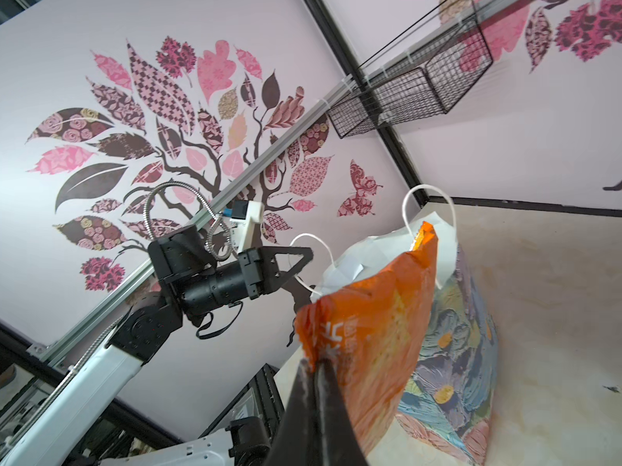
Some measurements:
Depth to point (x=378, y=309), please. (in metres) 0.106m
For this image, determine the depth of point (x=518, y=294). (in metres) 0.484m
camera to point (x=516, y=209) distance pls
(in metres) 0.622m
Along the viewing direction, how far away is point (x=546, y=90)? (in metres) 0.466m
For point (x=615, y=269) and point (x=141, y=136), which is farther from the camera? Point (x=141, y=136)
Check: point (x=337, y=359) nearer than 0.06m to camera? (yes/no) No
dist point (x=615, y=269) to point (x=337, y=359)? (in metres) 0.580m
